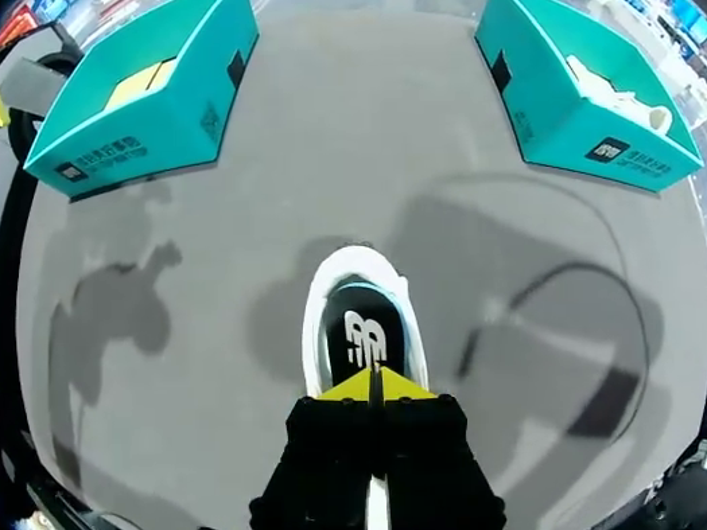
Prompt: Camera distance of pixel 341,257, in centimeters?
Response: approx. 17.8 cm

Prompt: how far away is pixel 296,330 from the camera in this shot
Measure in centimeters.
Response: approx. 27.6 cm

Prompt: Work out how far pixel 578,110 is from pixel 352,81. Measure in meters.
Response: approx. 0.290 m

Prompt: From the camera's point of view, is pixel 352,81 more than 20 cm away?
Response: yes

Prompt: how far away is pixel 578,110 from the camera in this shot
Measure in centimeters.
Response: approx. 19.0 cm

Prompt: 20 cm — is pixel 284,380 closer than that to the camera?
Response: no

